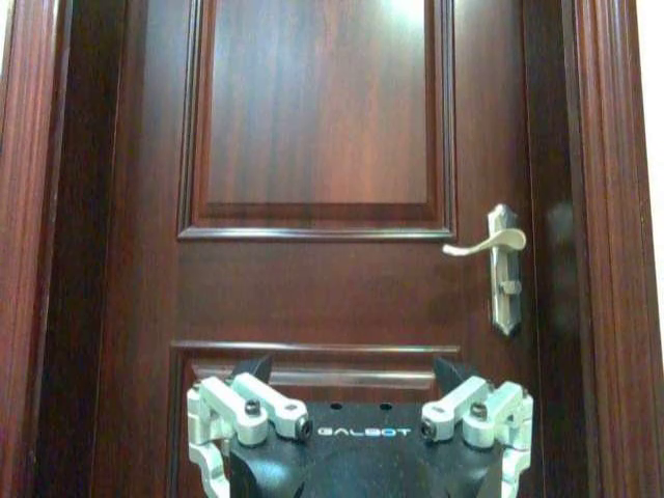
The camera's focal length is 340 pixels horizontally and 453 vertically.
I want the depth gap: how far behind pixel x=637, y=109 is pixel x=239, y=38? 16.1 centimeters
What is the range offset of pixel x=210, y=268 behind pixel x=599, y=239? 13.3 centimeters
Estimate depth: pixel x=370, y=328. 52.8 centimeters
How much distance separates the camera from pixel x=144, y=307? 54.4 centimeters
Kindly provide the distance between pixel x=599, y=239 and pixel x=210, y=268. 54.5 centimeters
